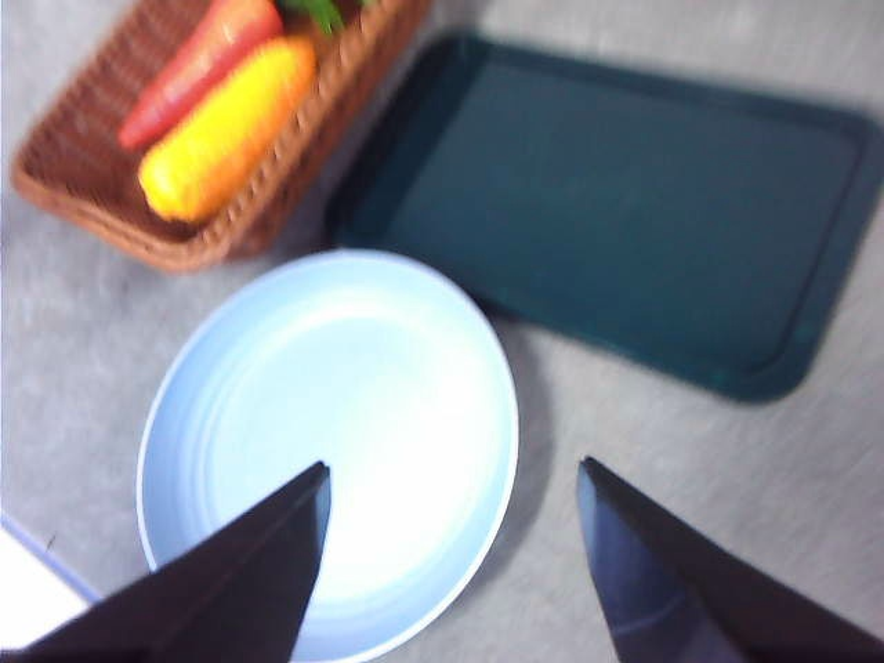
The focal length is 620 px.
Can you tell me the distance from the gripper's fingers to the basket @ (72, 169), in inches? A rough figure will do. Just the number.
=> 16
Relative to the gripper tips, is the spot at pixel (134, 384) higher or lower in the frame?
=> higher
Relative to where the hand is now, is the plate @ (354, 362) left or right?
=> left
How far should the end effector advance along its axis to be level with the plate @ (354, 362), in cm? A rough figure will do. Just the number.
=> 21
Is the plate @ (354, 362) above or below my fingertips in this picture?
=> above
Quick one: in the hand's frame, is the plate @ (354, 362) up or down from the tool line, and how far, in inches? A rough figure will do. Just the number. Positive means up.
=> -3
